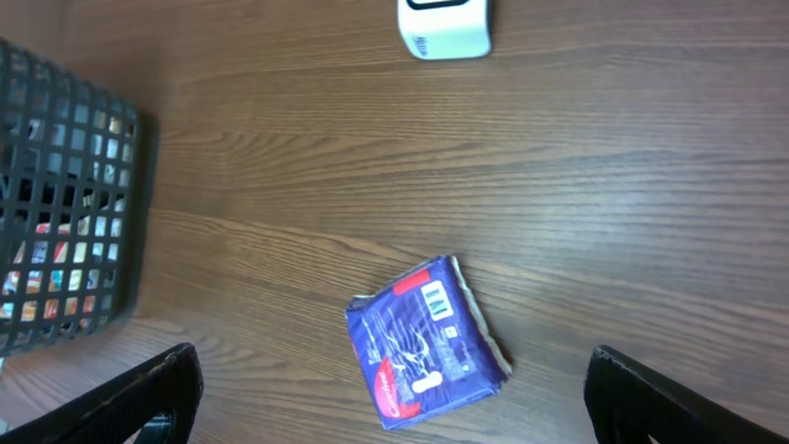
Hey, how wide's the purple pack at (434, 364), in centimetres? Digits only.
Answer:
12.4
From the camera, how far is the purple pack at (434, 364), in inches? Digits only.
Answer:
14.0
